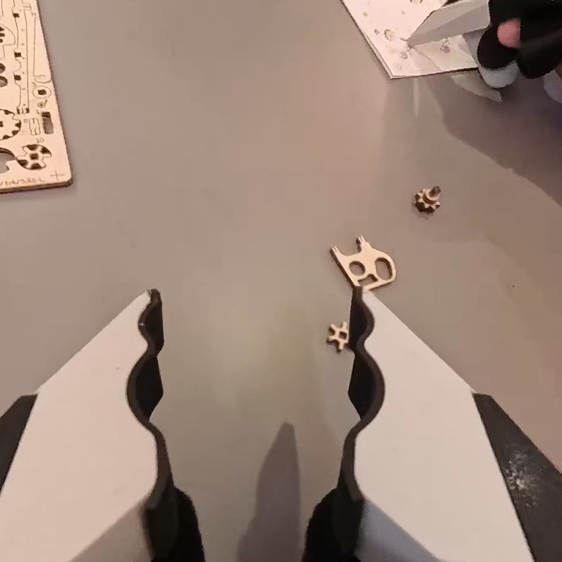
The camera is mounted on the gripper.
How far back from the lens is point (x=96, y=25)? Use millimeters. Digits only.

294

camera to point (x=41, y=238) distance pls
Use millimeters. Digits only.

212

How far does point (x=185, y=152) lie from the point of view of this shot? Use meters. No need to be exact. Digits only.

0.26

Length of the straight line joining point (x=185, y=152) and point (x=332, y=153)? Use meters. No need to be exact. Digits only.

0.09

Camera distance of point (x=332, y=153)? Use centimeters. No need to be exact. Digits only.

28

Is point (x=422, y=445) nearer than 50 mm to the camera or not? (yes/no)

no

